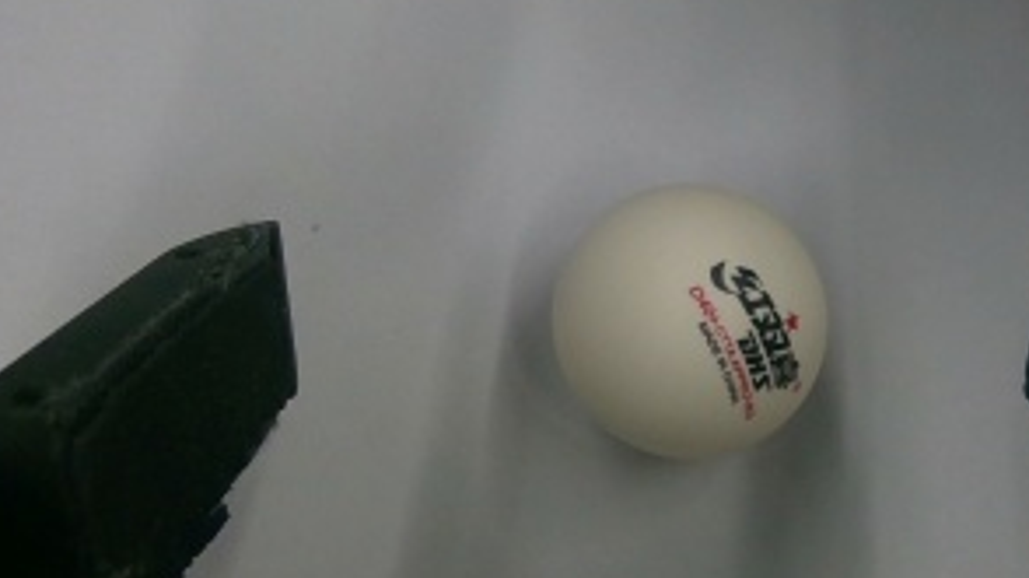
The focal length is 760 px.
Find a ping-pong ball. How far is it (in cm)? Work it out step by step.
Position in the image: (687, 320)
Edges: (595, 227), (785, 418)
Apparent size = √((785 - 595)² + (418 - 227)²) = 269 px
Actual size ≈ 3.5 cm
Depth = focal length × actual size / apparent size = 760 × 3.5 / 269 = 9.9 cm
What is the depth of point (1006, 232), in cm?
14.0
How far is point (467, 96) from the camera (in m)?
0.15
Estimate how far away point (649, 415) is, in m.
0.10
